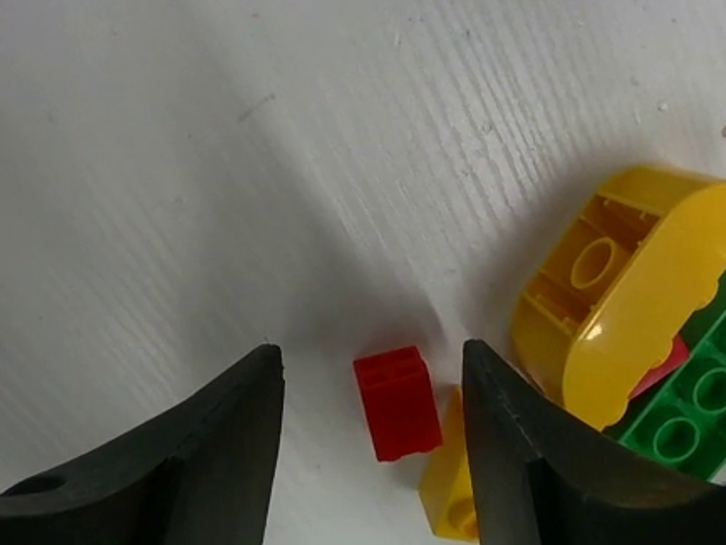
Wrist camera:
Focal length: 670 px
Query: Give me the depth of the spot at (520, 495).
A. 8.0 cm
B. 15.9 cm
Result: A.
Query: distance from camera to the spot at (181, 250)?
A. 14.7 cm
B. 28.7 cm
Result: A.
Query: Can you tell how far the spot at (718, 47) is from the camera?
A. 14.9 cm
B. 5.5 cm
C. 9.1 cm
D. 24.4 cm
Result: A.
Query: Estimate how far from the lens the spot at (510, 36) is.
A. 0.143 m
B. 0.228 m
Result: A.
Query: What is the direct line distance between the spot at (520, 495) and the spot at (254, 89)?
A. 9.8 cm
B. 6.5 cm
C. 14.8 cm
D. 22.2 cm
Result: A.
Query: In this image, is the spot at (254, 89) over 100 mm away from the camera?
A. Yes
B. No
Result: A.
